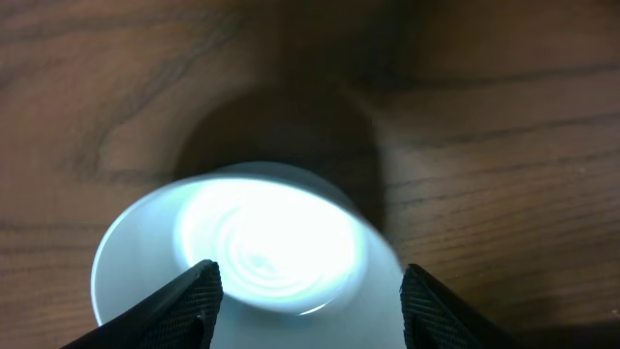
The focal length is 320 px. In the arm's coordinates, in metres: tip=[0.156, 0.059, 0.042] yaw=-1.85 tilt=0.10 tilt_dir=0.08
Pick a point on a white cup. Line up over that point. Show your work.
White cup: pixel (255, 216)
Going straight down, the gripper lands at: (311, 211)
Gap right in the picture ≈ -0.026 m
Gap up in the picture ≈ -0.003 m
Picture right, in the arm's axes = (cos(yaw), sin(yaw)) = (cos(-1.85), sin(-1.85)) = (-0.276, -0.961)
Picture up, in the arm's axes = (-sin(yaw), cos(yaw)) = (0.961, -0.276)
Move = gap right · picture right + gap up · picture up = -0.026 · (-0.276, -0.961) + (-0.003) · (0.961, -0.276) = (0.004, 0.026) m
New position = tip + move = (0.156, 0.059) + (0.004, 0.026) = (0.160, 0.085) m
Distance to move = √(0.004² + 0.026²) = 0.026 m
Lined up to begin with (within 0.02 m)? 0.026 ≥ 0.02, so no
